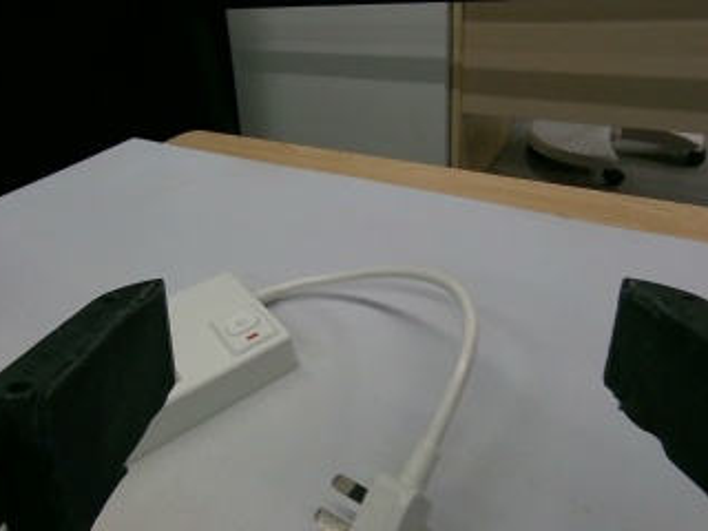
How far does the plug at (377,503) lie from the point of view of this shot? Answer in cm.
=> About 17.0 centimetres.
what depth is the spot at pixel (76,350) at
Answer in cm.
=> Estimated at 6.5 centimetres.
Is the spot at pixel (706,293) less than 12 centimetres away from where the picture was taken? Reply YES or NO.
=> NO
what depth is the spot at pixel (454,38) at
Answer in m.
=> It's roughly 1.370 metres from the lens.
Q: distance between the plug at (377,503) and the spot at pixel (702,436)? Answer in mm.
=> Roughly 123 millimetres.
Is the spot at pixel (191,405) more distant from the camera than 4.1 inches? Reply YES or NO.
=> YES
